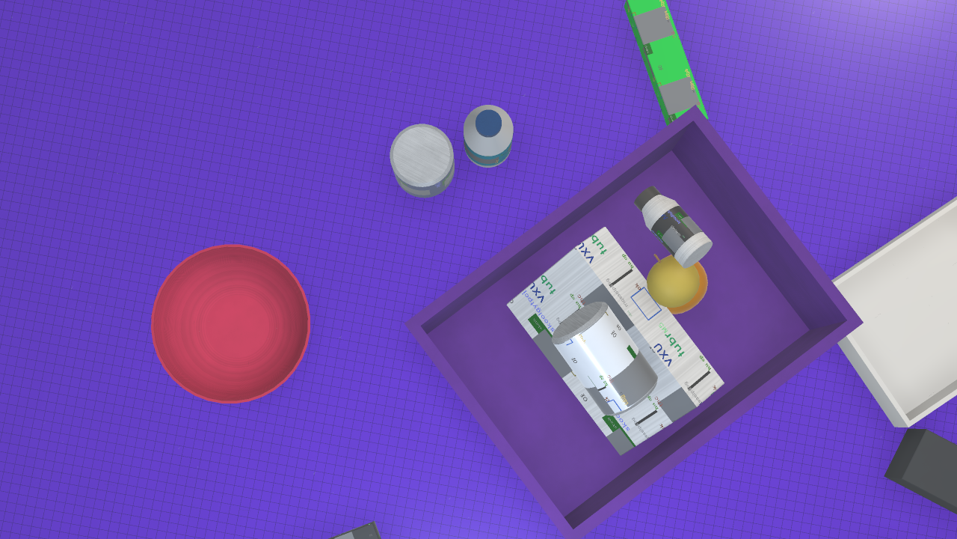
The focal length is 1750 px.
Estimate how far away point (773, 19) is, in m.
2.155
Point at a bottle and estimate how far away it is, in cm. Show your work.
Pixel: (487, 135)
Edges: (463, 136), (512, 136)
Apparent span = 512 - 463 = 49 px
True span ~ 5.6 cm
Depth = focal length * true span / apparent span = 1750 * 5.6 / 49 = 200.0 cm
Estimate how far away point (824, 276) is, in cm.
190.8
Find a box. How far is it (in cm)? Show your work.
Pixel: (641, 321)
Edges: (554, 264), (674, 421)
Apparent span = sqrt((674 - 554)**2 + (421 - 264)**2) = 198 px
True span ~ 22.4 cm
Depth = focal length * true span / apparent span = 1750 * 22.4 / 198 = 198.0 cm
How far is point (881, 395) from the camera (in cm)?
207.5
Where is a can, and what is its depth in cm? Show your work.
Pixel: (422, 160)
Edges: (393, 170), (452, 150)
Apparent span = sqrt((452 - 393)**2 + (170 - 150)**2) = 62 px
True span ~ 7.3 cm
Depth = focal length * true span / apparent span = 1750 * 7.3 / 62 = 206.0 cm
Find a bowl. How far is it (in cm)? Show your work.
Pixel: (230, 323)
Edges: (230, 244), (230, 403)
Apparent span = 403 - 244 = 159 px
True span ~ 18.8 cm
Depth = focal length * true span / apparent span = 1750 * 18.8 / 159 = 206.9 cm
